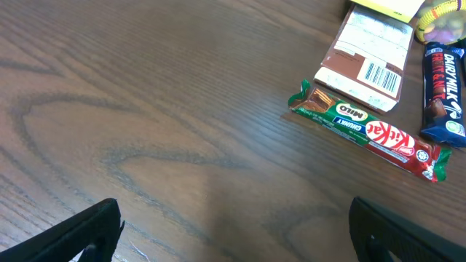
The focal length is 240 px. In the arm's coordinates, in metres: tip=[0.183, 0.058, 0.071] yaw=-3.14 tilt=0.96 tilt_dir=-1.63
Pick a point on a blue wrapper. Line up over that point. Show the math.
Blue wrapper: pixel (444, 126)
Where the gripper would land: (220, 237)
Error right in the image ≈ 0.194 m
Error up in the image ≈ 0.092 m
Image right, in the arm's axes = (cos(yaw), sin(yaw)) = (cos(-3.14), sin(-3.14)) = (-1.000, -0.002)
Image up, in the arm's axes = (-sin(yaw), cos(yaw)) = (0.002, -1.000)
Move = error right × image right + error up × image up = 0.194 × (-1.000, -0.002) + 0.092 × (0.002, -1.000) = (-0.194, -0.092) m
Target = tip + move = (0.183, 0.058) + (-0.194, -0.092) = (-0.011, -0.034) m
Distance to move = √((-0.194)² + (-0.092)²) = 0.215 m
Lined up before the move (within 0.02 m)? 0.215 ≥ 0.02, so no
